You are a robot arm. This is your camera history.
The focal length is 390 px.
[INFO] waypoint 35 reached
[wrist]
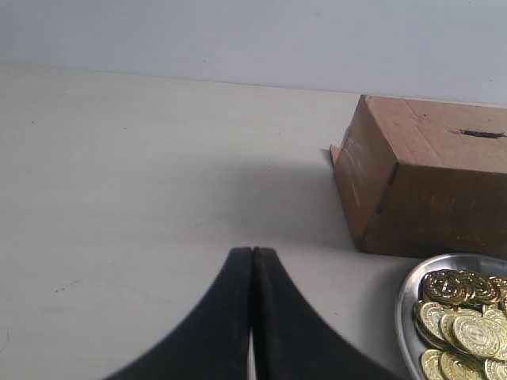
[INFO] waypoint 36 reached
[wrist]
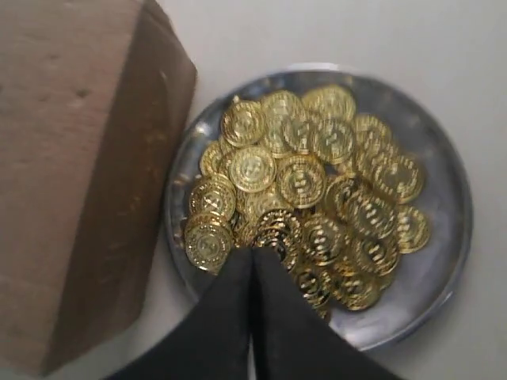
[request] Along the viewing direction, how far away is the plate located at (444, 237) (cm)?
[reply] 25.3 centimetres
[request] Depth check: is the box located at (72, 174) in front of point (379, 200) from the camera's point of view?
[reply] yes
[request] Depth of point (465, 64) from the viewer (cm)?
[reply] 27.1 centimetres
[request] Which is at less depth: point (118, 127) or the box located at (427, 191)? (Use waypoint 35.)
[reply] the box located at (427, 191)
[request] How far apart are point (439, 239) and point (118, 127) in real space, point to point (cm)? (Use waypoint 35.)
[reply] 39.4 centimetres
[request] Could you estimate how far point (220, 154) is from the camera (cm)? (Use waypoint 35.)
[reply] 48.0 centimetres
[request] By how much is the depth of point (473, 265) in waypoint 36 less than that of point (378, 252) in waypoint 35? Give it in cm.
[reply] 11.7 centimetres
